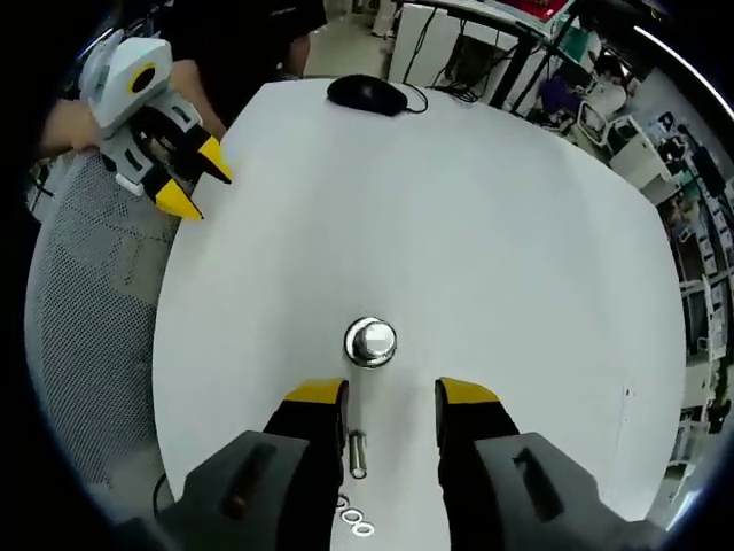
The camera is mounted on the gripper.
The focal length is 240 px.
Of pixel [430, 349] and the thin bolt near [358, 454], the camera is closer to the thin bolt near [358, 454].
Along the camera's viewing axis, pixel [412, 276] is eight inches out.
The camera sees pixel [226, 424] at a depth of six inches.
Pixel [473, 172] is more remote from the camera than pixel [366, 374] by three inches.
